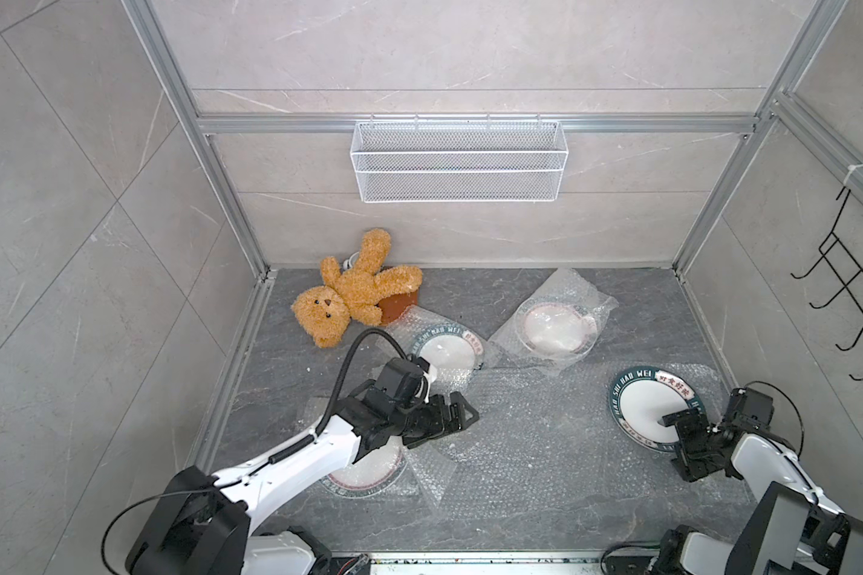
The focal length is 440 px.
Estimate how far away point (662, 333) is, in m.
1.094
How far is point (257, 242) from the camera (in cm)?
119.8
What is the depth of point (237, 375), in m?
1.040
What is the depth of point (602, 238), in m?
1.199
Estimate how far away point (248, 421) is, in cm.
93.9
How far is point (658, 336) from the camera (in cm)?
108.8
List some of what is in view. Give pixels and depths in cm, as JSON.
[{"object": "large bubble wrap sheet", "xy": [549, 442], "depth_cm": 90.6}, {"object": "brown teddy bear", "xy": [325, 314], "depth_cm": 102.3}, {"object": "brown wooden block", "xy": [392, 306], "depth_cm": 110.1}, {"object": "white wire mesh basket", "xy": [405, 166], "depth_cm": 95.7}]
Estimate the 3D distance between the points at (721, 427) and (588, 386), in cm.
31.8
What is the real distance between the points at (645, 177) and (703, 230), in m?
0.239
